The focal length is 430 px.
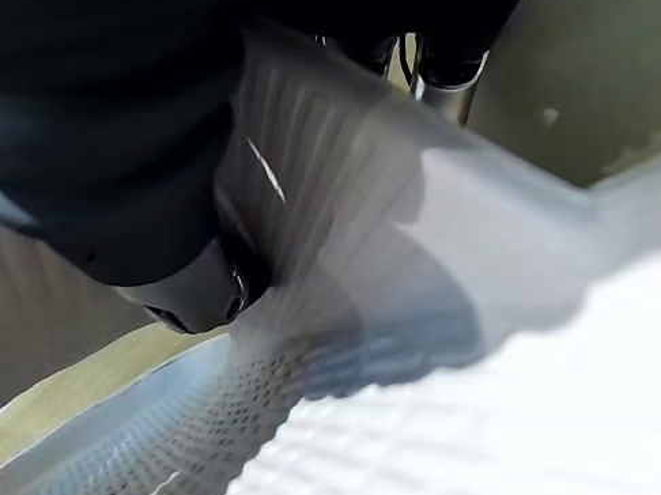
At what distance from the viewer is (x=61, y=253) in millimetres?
63

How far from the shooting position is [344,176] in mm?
75

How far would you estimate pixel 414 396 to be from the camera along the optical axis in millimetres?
71

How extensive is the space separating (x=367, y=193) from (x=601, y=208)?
3.4 cm

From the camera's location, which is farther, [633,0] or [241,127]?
[633,0]

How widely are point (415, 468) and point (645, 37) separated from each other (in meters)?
0.154

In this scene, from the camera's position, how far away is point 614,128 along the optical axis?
0.495 feet

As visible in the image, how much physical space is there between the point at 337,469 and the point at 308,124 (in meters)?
0.057

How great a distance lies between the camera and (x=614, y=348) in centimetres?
5.9

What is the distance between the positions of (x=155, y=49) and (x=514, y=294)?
0.059m

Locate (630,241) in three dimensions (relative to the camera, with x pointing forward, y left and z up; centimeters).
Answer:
(6.3, -4.2, 0.1)

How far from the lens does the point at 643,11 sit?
14.0 centimetres

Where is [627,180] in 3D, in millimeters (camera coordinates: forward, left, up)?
(74, -49, 11)

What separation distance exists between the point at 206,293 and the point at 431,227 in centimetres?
4.6

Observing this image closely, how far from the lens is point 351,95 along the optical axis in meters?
0.069

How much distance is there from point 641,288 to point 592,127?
0.114 m

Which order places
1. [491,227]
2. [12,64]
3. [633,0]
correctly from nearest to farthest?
[12,64]
[491,227]
[633,0]

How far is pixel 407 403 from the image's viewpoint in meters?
0.071

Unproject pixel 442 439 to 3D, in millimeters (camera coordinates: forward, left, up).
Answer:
(63, -16, -27)

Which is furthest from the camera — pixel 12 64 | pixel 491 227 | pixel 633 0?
pixel 633 0

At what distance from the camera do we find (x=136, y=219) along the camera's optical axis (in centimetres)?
6.3

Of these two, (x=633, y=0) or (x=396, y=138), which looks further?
(x=633, y=0)

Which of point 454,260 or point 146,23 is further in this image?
point 454,260
